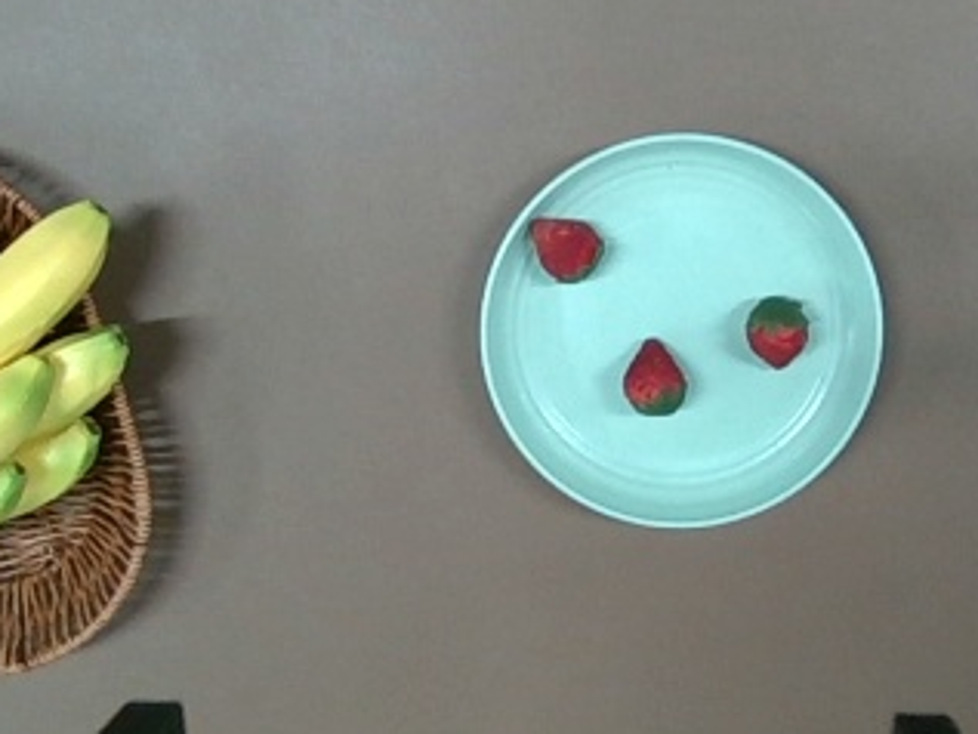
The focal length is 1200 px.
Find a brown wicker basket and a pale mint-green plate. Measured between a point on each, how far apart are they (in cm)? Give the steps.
Brown wicker basket: at (20, 596), depth ~ 63.1 cm
Pale mint-green plate: at (711, 223), depth ~ 60.3 cm
Offset in the image plane ~ 41.3 cm
Depth offset = 63.1 - 60.3 = 2.8 cm
Total distance = sqrt(offset in the image plane**2 + depth offset**2) = sqrt(41.3**2 + 2.8**2) = 41.4 cm
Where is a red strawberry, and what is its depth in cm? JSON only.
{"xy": [655, 387], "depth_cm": 58.9}
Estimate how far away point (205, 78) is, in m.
0.59
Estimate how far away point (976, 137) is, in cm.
60.0
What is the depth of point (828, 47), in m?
0.59
